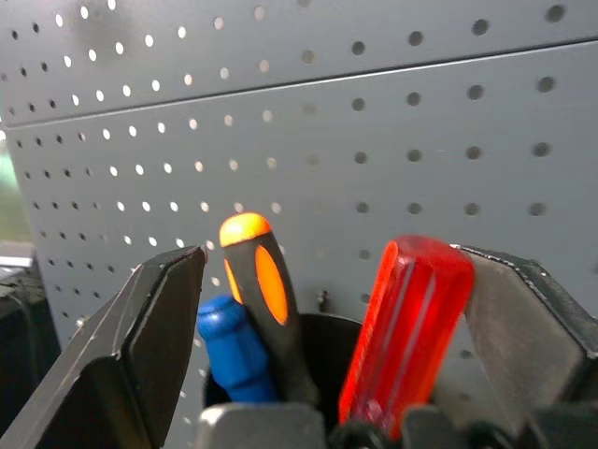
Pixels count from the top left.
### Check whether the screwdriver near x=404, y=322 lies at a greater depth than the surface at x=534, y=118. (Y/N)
N

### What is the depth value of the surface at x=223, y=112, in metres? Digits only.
0.198

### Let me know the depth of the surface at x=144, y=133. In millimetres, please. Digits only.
226

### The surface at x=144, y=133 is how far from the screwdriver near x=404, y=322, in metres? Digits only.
0.198

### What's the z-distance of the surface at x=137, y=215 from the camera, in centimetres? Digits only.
24.7

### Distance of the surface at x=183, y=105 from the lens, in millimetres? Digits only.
209

